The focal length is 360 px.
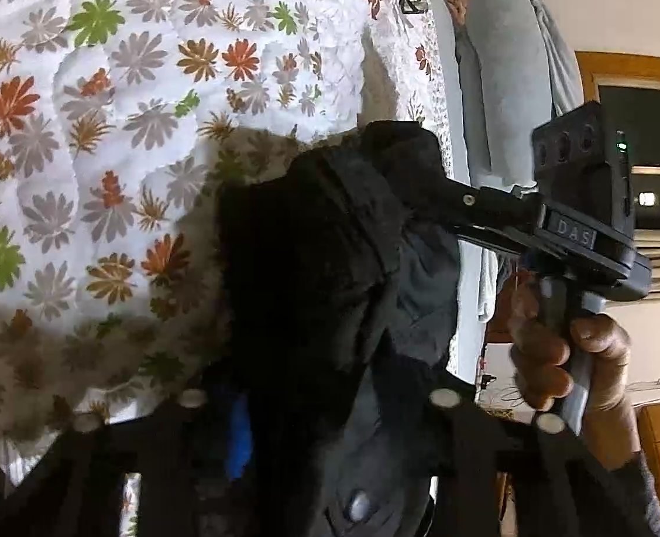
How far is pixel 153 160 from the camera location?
79 millimetres

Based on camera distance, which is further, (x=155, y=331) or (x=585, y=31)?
(x=585, y=31)

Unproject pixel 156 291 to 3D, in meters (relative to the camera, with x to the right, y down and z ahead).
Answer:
(-0.046, 0.007, 0.087)

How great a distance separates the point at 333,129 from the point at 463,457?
0.136 meters

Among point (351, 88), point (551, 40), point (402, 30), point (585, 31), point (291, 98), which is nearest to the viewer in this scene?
point (291, 98)

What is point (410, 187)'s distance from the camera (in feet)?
0.510

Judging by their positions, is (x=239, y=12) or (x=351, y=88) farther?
(x=351, y=88)

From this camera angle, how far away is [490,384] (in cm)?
233.8

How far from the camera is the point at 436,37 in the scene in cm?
60.5

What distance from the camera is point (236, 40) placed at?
9.0 cm

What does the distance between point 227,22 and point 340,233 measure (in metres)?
0.072

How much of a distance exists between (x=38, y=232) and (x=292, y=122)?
9.1cm

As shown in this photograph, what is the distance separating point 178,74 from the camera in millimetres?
79

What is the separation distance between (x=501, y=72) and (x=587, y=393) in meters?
1.040

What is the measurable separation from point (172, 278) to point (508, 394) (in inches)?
111.84

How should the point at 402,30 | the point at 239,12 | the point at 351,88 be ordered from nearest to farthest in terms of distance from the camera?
1. the point at 239,12
2. the point at 351,88
3. the point at 402,30

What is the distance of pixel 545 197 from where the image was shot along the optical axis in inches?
5.28

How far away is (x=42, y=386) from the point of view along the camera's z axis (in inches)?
2.58

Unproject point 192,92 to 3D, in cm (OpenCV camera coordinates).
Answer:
(-3.7, -4.7, 8.3)

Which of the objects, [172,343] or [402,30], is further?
[402,30]

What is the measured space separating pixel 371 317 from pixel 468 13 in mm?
1232

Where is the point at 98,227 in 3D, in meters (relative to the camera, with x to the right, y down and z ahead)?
(-0.054, -0.009, 0.072)

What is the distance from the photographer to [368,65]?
0.193 metres
